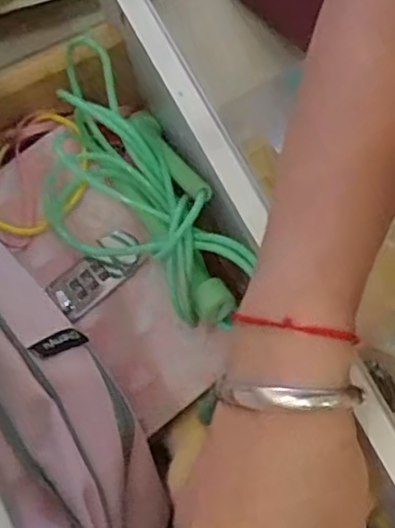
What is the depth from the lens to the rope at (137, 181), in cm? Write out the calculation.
Opposite edges: (58, 92), (230, 320)
True size across the line of sight ~ 15.0 cm
Size in the image = sqrt((230 - 58)**2 + (320 - 92)**2) = 286 px
Focal length ~ 630 px
Distance = focal length * true size / size in the image = 630 * 15.0 / 286 = 33.0 cm
